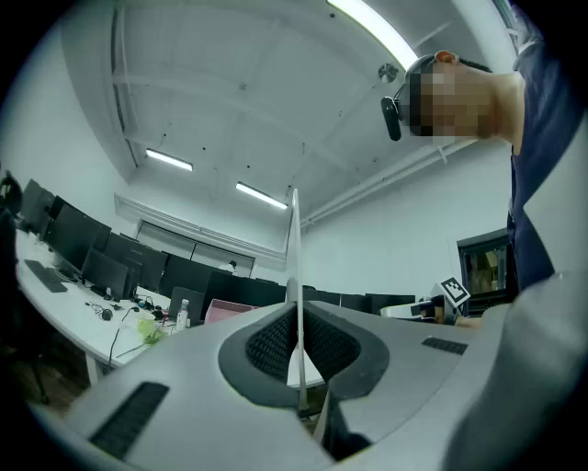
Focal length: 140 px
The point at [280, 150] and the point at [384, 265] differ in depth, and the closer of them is the point at [384, 265].
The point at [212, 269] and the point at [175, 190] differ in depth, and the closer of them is the point at [212, 269].
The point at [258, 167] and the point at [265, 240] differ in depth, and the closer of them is the point at [258, 167].
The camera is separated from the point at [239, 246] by 11.6 feet.
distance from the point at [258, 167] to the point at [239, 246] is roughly 6.6 feet
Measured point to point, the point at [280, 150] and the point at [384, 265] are 8.4 feet apart.
